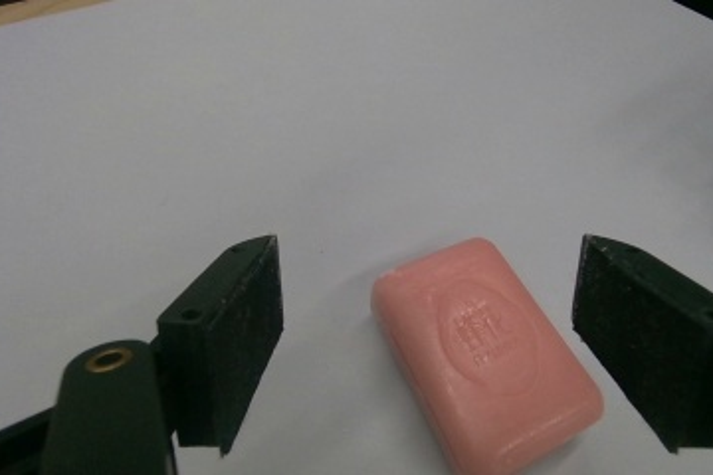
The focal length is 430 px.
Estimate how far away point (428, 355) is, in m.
0.143
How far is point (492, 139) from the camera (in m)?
0.242
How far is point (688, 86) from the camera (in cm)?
28.3
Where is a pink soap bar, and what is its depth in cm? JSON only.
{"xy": [506, 390], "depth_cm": 13.6}
